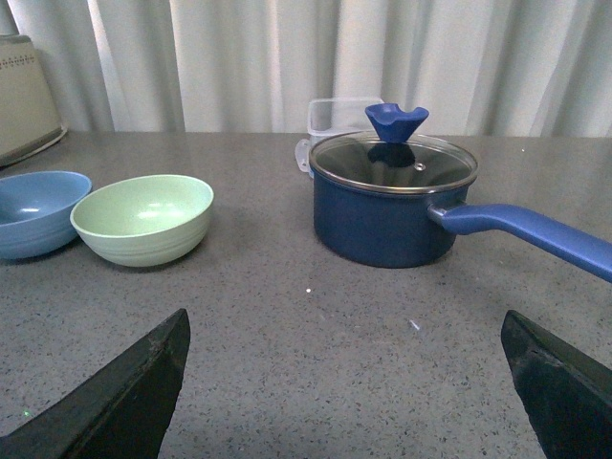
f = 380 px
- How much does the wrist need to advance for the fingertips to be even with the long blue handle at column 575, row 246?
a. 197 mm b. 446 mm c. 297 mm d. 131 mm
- d
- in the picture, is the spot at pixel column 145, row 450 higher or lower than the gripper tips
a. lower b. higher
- a
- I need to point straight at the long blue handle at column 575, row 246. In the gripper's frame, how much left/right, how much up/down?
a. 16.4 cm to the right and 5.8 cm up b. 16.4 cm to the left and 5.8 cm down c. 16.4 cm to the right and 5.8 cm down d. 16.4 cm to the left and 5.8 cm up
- c
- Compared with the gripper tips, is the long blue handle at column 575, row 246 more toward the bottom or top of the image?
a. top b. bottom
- a
